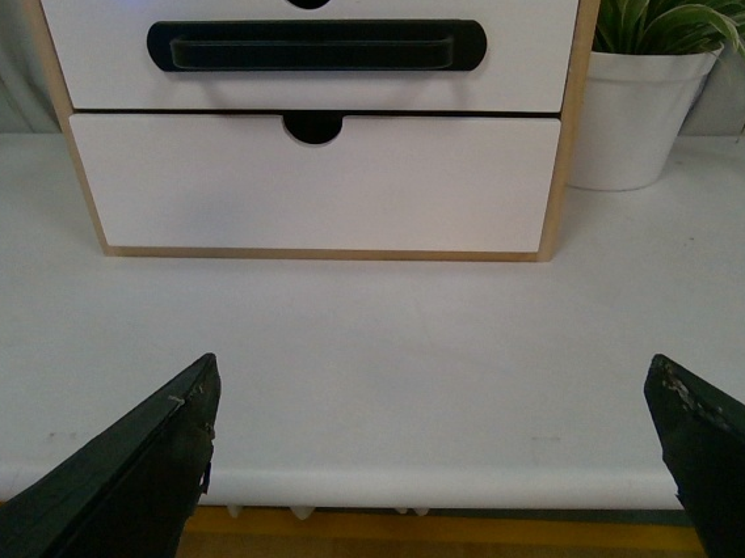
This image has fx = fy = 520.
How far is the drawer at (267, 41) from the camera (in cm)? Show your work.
Physical size ~ 31.8 cm
Edges: (52, 40), (570, 44)
Size in the image = sqrt((570 - 52)**2 + (44 - 40)**2) = 518 px
Distance from the camera = focal length * physical size / size in the image = 520 * 31.8 / 518 = 31.9 cm
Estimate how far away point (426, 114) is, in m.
0.340
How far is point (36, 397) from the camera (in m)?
0.292
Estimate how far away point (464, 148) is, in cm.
34.8
